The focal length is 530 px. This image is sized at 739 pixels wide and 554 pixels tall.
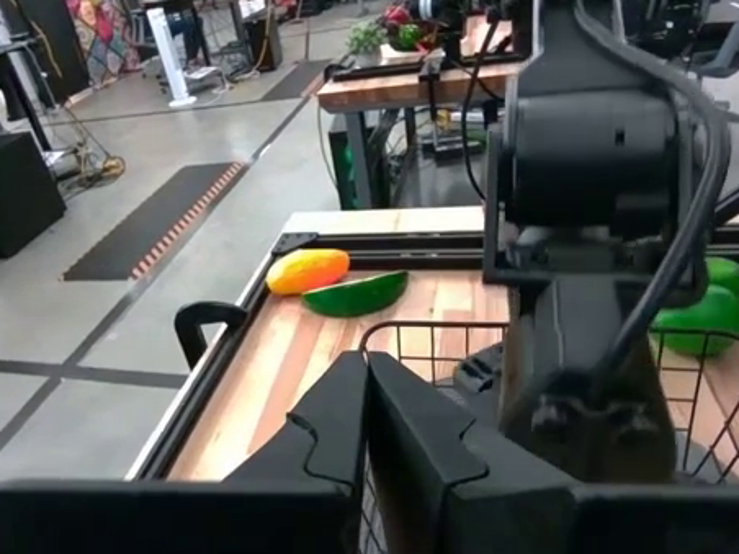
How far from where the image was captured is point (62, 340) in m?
2.164

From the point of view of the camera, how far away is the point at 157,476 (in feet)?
1.592

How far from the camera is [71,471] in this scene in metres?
1.564

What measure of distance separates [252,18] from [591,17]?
6003 millimetres

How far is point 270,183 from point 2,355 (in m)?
1.748

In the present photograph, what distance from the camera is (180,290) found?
2.386m

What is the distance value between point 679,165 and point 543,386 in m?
0.109

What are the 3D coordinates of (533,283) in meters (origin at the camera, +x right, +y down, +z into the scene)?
(0.074, 0.003, 0.249)

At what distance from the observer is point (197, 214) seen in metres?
3.055

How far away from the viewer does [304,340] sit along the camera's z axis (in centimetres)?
63.7

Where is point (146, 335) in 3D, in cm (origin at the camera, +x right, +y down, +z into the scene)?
(-92.8, 24.4, 212.2)

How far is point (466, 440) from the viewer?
6.9 cm

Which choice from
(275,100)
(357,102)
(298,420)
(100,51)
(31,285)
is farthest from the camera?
(100,51)

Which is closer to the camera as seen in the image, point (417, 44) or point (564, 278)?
point (564, 278)

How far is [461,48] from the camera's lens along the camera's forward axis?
5.592 feet

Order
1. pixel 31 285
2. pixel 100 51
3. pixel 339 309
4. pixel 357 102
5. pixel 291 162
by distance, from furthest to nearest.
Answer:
pixel 100 51, pixel 291 162, pixel 31 285, pixel 357 102, pixel 339 309

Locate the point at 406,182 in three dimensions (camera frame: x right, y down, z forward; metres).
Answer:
(0.168, -0.450, 2.552)

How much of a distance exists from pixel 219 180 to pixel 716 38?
9.007 ft

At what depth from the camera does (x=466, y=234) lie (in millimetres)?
764

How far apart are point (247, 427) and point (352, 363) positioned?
0.475 metres

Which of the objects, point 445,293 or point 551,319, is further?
point 445,293

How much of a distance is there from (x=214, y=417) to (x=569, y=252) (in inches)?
16.78

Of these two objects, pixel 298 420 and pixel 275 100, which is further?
pixel 275 100
